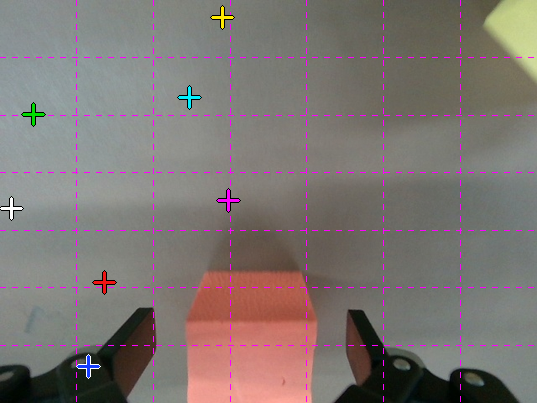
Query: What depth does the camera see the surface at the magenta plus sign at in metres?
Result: 0.19 metres
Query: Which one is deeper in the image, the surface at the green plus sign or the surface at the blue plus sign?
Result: the surface at the green plus sign
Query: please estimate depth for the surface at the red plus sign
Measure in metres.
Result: 0.20 metres
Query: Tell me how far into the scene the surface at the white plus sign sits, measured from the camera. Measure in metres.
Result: 0.19 metres
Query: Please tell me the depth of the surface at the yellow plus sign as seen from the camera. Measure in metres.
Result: 0.17 metres
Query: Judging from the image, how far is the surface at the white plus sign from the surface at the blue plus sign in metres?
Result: 0.14 metres
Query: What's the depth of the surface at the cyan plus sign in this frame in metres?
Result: 0.18 metres
